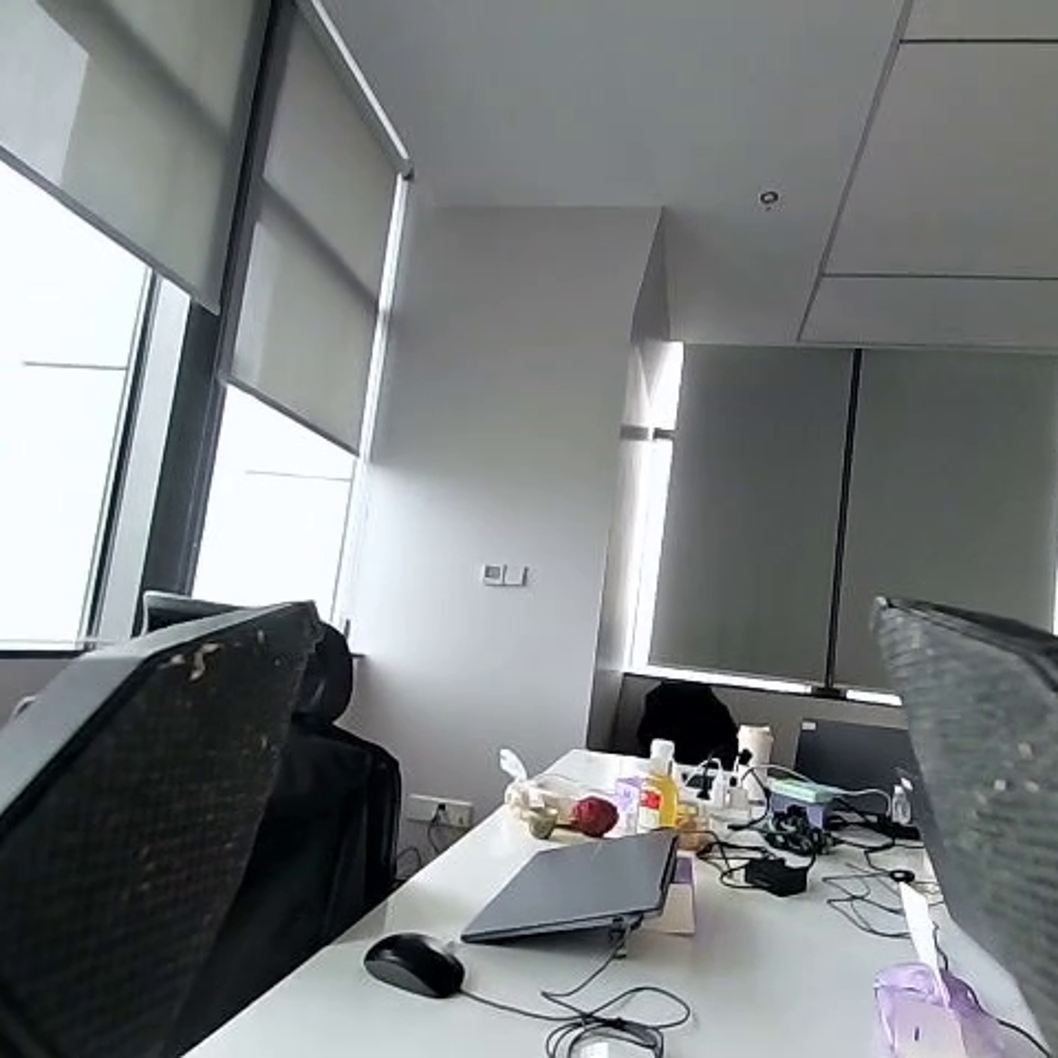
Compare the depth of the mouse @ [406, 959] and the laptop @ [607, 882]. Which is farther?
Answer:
the laptop
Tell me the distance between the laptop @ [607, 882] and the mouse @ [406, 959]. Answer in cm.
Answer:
roughly 28.0 cm
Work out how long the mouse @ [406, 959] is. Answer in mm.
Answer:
roughly 99 mm
